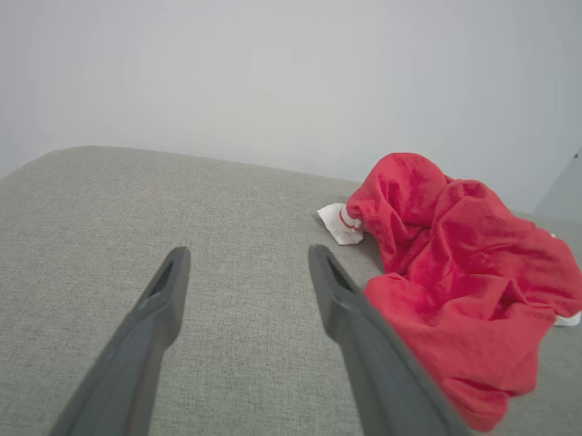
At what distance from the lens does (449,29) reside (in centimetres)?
50.2

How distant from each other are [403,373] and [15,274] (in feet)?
0.883

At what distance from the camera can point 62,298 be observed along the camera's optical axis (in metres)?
0.193

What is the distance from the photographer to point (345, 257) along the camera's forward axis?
294 mm

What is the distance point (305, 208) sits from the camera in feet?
1.127

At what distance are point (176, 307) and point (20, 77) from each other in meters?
0.706

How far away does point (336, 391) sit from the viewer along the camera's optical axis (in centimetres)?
18.5

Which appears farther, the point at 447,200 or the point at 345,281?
the point at 447,200

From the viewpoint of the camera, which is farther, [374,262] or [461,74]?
[461,74]

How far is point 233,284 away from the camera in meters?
0.233

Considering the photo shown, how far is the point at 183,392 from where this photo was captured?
0.164 metres

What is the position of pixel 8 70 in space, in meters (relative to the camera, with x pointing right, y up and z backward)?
(-0.541, 0.286, -0.480)

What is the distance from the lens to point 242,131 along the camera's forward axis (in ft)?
1.873

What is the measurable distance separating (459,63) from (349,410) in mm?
586

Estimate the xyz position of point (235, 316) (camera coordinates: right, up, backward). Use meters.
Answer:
(-0.039, -0.070, -0.208)

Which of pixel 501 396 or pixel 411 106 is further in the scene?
pixel 411 106

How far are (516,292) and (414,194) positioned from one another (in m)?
0.119

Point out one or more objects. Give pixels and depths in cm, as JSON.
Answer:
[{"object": "garment", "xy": [458, 284], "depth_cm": 25.7}]
